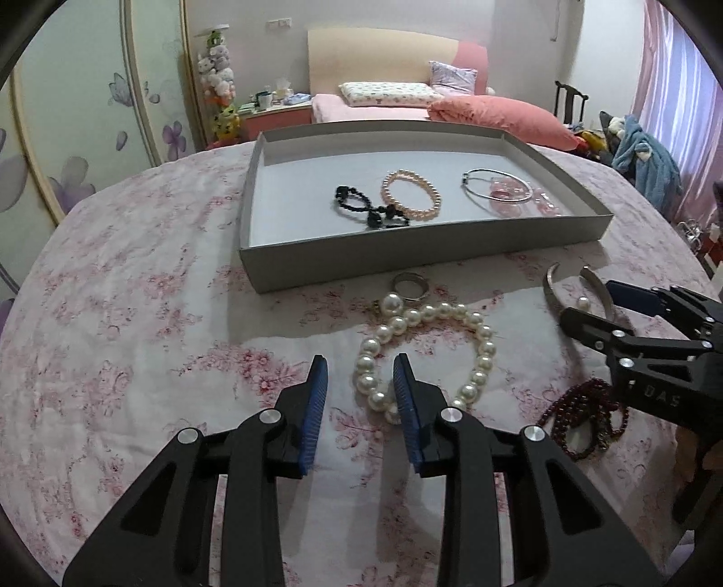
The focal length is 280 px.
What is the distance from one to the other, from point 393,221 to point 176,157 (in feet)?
5.76

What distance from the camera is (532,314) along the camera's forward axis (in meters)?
0.15

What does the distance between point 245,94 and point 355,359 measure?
7.418ft

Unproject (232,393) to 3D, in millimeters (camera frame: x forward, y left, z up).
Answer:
(118, 62, -48)

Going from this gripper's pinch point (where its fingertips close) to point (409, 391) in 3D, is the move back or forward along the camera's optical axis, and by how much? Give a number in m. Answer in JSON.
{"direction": "back", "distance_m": 0.040}

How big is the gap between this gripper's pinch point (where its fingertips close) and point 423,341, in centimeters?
3.5

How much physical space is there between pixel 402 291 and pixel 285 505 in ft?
0.42

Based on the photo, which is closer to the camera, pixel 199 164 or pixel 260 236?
pixel 260 236

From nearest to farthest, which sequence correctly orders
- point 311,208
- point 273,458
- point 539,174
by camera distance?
point 273,458 < point 311,208 < point 539,174

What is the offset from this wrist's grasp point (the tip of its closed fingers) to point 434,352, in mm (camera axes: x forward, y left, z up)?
(5, -38, 5)

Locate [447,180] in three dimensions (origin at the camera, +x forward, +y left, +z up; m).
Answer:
(0.249, -0.085, 0.111)

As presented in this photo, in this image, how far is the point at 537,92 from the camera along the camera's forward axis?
6.046 feet

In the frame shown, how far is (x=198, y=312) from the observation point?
14.7 cm

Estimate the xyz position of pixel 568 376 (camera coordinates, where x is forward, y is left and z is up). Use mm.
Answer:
(123, -119, -48)

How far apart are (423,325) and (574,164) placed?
1.629 feet

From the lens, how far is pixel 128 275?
0.544 ft

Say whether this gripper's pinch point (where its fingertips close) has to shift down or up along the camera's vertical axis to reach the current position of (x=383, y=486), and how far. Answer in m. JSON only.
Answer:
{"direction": "down", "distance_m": 0.045}

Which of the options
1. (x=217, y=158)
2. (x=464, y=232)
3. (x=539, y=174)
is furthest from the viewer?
(x=217, y=158)

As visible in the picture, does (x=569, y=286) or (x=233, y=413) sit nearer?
(x=233, y=413)

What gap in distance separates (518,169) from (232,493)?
397mm

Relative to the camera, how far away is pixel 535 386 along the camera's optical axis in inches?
4.76

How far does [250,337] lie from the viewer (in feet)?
0.45

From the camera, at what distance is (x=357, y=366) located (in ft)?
0.42

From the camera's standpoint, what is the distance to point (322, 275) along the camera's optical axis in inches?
6.16

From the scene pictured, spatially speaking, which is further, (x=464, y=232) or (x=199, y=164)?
(x=199, y=164)

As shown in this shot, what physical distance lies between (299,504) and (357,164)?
0.28m

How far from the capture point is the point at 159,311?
0.479 feet
